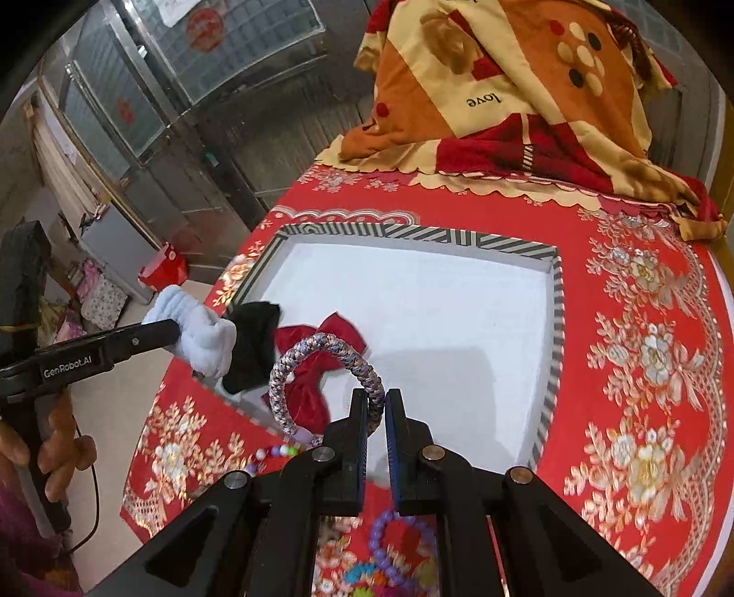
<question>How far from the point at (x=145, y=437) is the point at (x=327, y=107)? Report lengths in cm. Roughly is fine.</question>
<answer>It's about 85 centimeters.</answer>
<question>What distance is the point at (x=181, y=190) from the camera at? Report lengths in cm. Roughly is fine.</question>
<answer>Approximately 113 centimeters.</answer>
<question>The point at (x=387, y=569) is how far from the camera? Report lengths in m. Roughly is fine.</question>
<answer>About 0.15 meters from the camera.</answer>
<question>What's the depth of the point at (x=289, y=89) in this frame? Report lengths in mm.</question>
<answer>Approximately 565 millimeters.</answer>
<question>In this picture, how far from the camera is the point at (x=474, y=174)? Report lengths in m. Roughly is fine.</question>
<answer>Roughly 0.34 meters.</answer>
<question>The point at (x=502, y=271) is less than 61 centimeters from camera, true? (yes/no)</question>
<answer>yes</answer>
